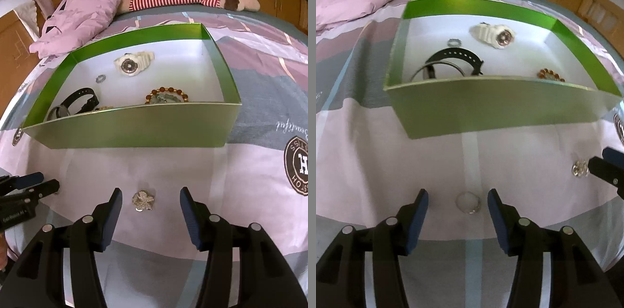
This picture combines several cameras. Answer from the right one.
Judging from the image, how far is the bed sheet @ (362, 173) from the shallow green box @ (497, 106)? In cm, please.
12.1 cm.

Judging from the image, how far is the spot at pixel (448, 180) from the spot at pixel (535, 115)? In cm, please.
10.1 cm.

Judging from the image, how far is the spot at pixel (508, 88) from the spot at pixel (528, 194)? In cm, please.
9.5 cm.

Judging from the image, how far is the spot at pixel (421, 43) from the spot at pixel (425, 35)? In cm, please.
2.8 cm.

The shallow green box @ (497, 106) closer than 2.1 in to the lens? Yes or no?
No.

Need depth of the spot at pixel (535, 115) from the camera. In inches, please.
5.3 in.

